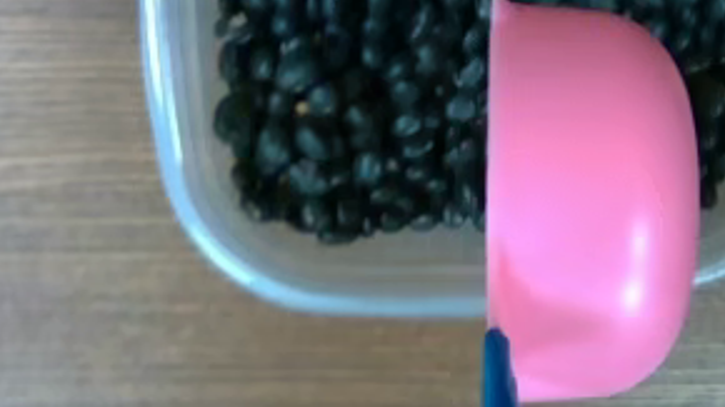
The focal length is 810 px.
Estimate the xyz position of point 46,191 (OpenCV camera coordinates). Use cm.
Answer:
(-9.4, -0.4, 27.2)

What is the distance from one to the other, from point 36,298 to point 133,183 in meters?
0.049

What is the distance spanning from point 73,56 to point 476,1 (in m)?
0.126

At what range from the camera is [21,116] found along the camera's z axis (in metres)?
0.267

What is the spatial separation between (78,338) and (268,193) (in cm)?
10.9

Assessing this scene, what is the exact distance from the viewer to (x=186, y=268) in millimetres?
276

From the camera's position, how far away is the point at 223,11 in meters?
0.204

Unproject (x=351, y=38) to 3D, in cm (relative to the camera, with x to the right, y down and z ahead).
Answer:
(-0.2, -4.1, 20.4)

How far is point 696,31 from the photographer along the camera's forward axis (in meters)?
0.204

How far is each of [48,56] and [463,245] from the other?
0.138 m

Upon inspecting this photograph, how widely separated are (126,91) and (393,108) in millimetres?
92

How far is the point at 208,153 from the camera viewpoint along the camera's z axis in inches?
7.91

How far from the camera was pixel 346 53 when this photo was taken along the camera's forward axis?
0.672 ft

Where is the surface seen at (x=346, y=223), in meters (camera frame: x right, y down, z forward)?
(-0.003, 0.005, 0.213)

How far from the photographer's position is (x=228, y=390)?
28.5 cm

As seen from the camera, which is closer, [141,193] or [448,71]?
[448,71]

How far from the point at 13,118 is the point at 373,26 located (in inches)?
4.90

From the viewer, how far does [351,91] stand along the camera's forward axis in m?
0.208

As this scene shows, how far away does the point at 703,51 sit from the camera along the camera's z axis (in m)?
0.204

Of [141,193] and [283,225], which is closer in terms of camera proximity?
[283,225]
